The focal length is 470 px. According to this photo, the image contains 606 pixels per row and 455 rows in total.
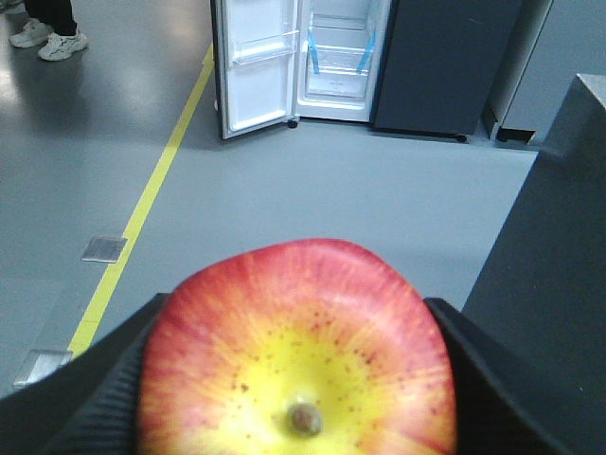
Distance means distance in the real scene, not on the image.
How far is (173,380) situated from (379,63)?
2.16 m

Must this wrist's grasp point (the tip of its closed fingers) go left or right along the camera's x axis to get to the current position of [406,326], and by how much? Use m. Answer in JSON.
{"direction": "right", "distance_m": 0.020}

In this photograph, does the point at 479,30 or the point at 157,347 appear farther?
the point at 479,30

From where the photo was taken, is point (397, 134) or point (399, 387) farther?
point (397, 134)

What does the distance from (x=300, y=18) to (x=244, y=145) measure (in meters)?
0.59

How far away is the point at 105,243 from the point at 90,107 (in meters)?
0.97

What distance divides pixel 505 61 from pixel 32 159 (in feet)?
6.92

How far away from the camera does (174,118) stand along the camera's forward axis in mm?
2242

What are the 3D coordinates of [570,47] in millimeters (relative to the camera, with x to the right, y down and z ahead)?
(1103, -680, 1933)

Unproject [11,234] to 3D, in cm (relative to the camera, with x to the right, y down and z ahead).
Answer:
(-100.6, 7.5, 163.1)

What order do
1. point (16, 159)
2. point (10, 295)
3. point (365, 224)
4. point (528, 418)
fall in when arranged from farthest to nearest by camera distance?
1. point (16, 159)
2. point (365, 224)
3. point (10, 295)
4. point (528, 418)

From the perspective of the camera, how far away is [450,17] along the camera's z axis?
1871 mm

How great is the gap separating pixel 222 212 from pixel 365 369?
1.72 meters

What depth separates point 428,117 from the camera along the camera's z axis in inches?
85.61

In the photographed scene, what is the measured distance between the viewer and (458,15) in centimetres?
186.4

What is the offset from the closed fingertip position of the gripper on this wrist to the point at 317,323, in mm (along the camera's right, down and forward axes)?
(3, -9, -32)

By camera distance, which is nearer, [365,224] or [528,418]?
[528,418]

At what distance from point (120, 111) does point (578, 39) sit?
203.9cm

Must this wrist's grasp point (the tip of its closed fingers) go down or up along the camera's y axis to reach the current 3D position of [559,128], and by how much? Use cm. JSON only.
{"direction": "up", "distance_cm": 15.8}

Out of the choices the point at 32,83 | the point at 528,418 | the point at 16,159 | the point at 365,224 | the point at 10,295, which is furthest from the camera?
the point at 32,83

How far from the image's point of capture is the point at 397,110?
2159 millimetres

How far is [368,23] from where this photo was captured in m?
2.31

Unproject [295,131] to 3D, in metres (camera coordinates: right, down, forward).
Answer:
(-0.030, -0.390, 2.224)

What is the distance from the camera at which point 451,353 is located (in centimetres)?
9.4

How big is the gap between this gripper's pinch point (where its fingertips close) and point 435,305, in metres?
0.04

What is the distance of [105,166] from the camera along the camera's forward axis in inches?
76.48

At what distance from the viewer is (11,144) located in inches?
79.36
